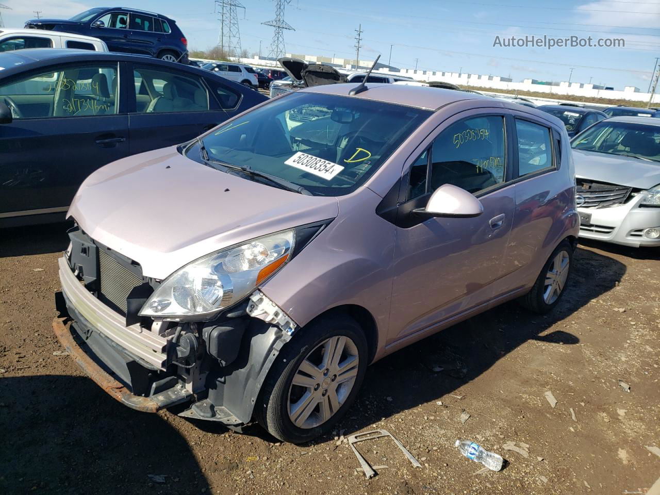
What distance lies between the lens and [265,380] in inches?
97.4

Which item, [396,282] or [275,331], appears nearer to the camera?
[275,331]

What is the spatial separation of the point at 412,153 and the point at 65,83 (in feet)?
11.8

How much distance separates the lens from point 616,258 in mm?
6957

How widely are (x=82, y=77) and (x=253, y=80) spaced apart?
2588 cm

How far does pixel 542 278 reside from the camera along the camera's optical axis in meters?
4.57

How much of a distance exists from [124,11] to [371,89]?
13992 millimetres

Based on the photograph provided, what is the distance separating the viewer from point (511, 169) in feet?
12.6

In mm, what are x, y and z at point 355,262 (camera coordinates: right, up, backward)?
(129, -77, -2680)

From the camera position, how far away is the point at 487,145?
12.0 feet

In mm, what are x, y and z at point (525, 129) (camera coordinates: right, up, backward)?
(1521, 923, -4121)

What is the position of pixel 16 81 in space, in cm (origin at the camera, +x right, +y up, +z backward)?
(-271, 143, -457)

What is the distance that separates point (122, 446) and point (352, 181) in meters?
1.81

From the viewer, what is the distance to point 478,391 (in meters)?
3.55

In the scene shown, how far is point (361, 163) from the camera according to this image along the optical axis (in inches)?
120

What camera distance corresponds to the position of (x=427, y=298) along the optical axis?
3244 mm

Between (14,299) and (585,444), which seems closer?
(585,444)

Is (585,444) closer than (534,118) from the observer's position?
Yes

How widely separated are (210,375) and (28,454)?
0.95 metres

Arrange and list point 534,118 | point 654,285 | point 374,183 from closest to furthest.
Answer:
point 374,183 → point 534,118 → point 654,285

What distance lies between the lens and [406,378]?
11.7ft

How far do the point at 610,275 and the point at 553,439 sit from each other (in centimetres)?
374

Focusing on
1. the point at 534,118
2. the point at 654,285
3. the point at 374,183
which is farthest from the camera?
the point at 654,285
